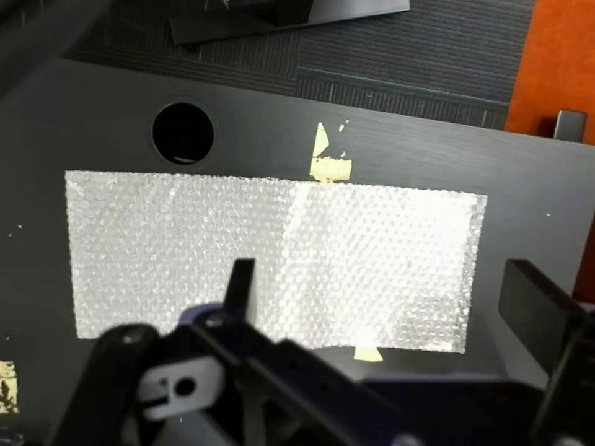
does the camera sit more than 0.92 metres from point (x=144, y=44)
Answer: yep
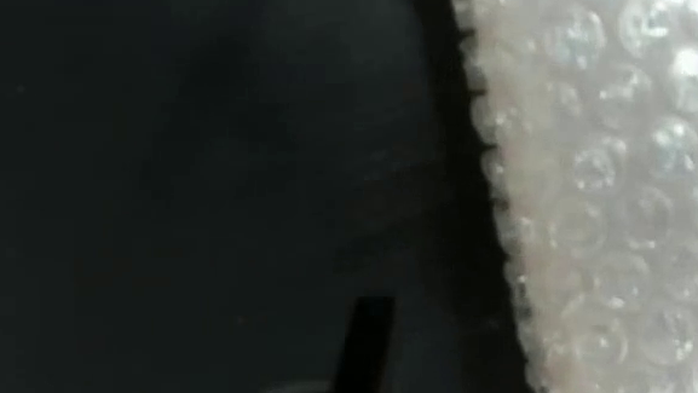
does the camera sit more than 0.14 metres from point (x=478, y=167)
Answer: yep
